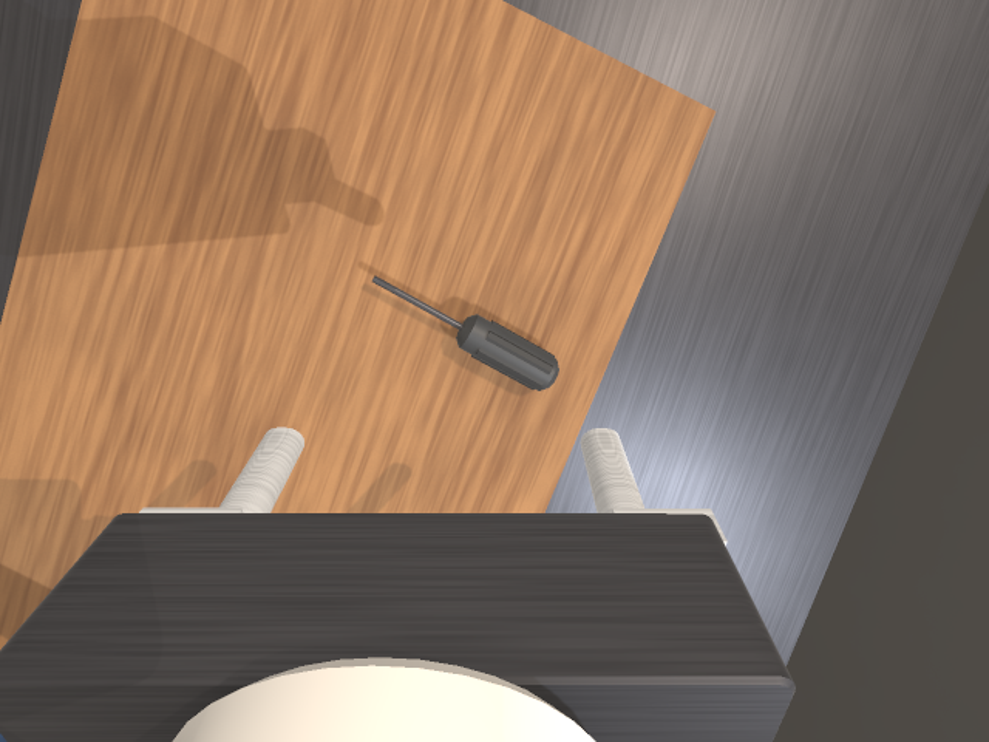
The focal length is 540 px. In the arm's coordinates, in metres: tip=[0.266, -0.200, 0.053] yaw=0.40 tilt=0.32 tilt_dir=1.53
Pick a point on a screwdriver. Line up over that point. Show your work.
Screwdriver: pixel (495, 345)
Where the gripper would land: (431, 368)
Error right in the picture ≈ 0.026 m
Error up in the picture ≈ 0.013 m
Picture right, in the arm's axes = (cos(yaw), sin(yaw)) = (cos(0.40), sin(0.40)) = (0.921, 0.389)
Picture up, in the arm's axes = (-sin(yaw), cos(yaw)) = (-0.389, 0.921)
Move = error right * picture right + error up * picture up = 0.026 * (0.921, 0.389) + 0.013 * (-0.389, 0.921) = (0.019, 0.022) m
Goal = tip + move = (0.266, -0.200) + (0.019, 0.022) = (0.285, -0.178) m
Length of the move = sqrt(0.019^2 + 0.022^2) = 0.029 m
Lined up to begin with (within 0.02 m)? 0.029 >= 0.02, so no
